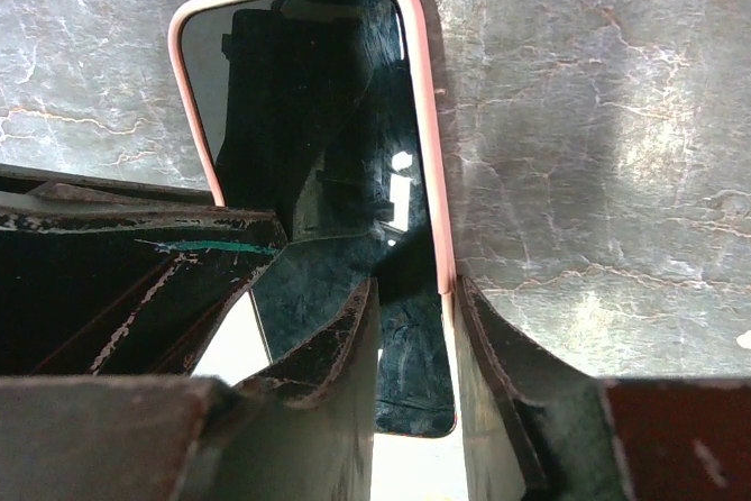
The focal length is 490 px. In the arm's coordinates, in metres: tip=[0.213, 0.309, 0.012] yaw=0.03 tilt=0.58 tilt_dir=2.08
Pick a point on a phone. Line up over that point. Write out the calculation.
Phone: at (299, 52)
Where the gripper would land: (419, 286)
Error right in the image ≈ -0.034 m
Error up in the image ≈ 0.069 m
Image right, in the arm's axes = (cos(yaw), sin(yaw)) = (cos(0.03), sin(0.03)) = (1.000, 0.030)
Image up, in the arm's axes = (-sin(yaw), cos(yaw)) = (-0.030, 1.000)
Move = error right × image right + error up × image up = -0.034 × (1.000, 0.030) + 0.069 × (-0.030, 1.000) = (-0.036, 0.068) m
New position = tip + move = (0.213, 0.309) + (-0.036, 0.068) = (0.177, 0.377) m
Distance to move = √((-0.036)² + 0.068²) = 0.077 m
Already lined up (within 0.02 m)? 0.077 ≥ 0.02, so no
